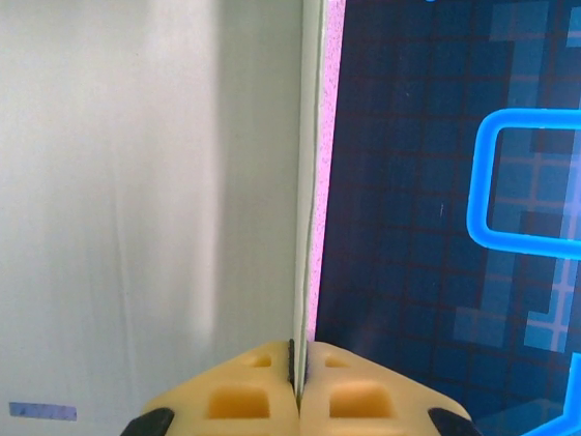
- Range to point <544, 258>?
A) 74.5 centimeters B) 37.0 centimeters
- B) 37.0 centimeters
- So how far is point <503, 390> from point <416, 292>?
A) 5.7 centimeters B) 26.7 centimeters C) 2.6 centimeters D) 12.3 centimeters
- D) 12.3 centimeters
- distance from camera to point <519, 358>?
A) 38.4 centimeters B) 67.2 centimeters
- A) 38.4 centimeters
